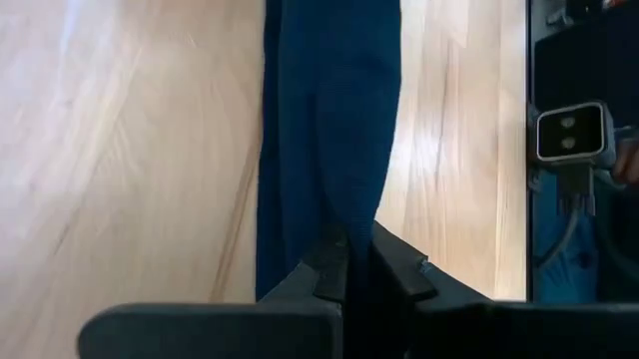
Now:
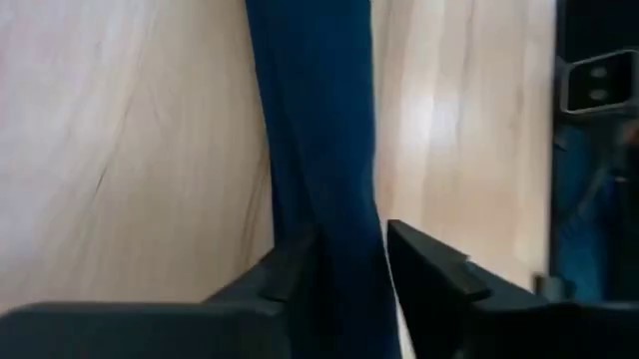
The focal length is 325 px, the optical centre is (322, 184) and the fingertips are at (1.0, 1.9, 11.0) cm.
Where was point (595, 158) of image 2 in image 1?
[569, 203]
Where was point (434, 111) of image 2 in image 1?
[413, 157]
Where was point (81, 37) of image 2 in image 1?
[53, 93]
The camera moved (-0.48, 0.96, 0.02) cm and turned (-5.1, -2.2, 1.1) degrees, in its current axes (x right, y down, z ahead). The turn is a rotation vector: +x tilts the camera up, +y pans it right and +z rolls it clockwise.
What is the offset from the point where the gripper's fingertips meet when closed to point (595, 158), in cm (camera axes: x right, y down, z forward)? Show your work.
Match in image 1: (569, 203)
Lens distortion: small, but there's too little parallax to triangulate reliably
Depth: about 24.6 cm
Right of the camera: about 21.0 cm
Down from the camera: about -2.0 cm
From the fingertips = (right, down, depth) - fingertips = (21.0, -2.0, 24.6) - (1.0, 1.9, 11.0) = (20.0, -3.9, 13.6) cm
Between the fingers? no
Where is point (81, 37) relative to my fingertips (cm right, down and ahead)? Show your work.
Match in image 1: (53, 93)
Lens distortion: small
With the camera's turn undone = (53, 93) rotated by (5.1, 2.2, -1.1) degrees = (64, 69)
Parallax in y = 69 - 37 = 32 px
Pixels from centre = 69 - 184 = -115 px
Depth = (focal length * move down - pixels from centre * move ahead) / parallax = (325 * 0.96 - (-115) * 0.02) / 32 = (312 - (-2.3)) / 32 = 314.3 / 32 = 9.8 cm
Right of the camera = (x - centre x) * depth / focal length = (81 - 322) * 9.8 / 325 = -7.3 cm
Down from the camera = (y - centre y) * depth / focal length = (37 - 184) * 9.8 / 325 = -4.4 cm
From the fingertips = (right, down, depth) - fingertips = (-7.3, -4.4, 9.8) - (1.0, 1.9, 11.0) = (-8.3, -6.3, -1.2) cm
Between the fingers? no
